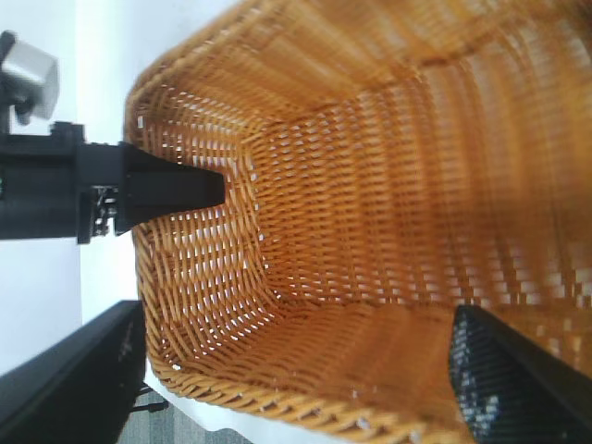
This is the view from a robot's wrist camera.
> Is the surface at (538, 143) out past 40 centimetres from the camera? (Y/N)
N.
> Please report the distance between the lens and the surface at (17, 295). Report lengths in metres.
Looking through the camera, the surface at (17, 295) is about 0.741 metres away.
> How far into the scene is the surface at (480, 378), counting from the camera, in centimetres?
From the viewpoint of this photo, the surface at (480, 378) is 10.5 centimetres away.
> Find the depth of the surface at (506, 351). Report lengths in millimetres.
The surface at (506, 351) sits 95 millimetres from the camera.
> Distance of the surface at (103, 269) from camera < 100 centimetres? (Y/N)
Y.
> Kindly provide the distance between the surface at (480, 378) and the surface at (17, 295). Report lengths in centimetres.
The real-world distance between the surface at (480, 378) and the surface at (17, 295) is approximately 80.0 centimetres.
